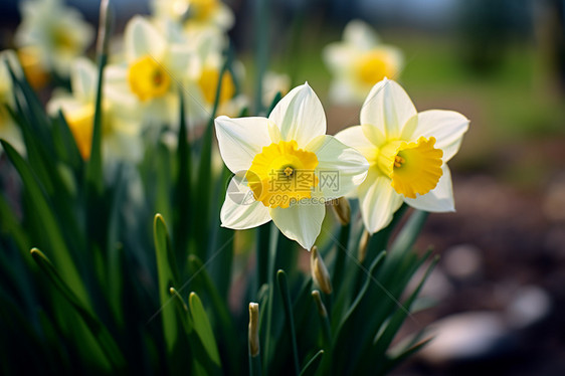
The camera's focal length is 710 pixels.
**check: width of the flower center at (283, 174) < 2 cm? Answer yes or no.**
no

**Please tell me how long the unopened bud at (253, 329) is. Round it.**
3 cm

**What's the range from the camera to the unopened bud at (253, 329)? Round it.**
37 cm

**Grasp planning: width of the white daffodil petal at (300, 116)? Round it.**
3 cm

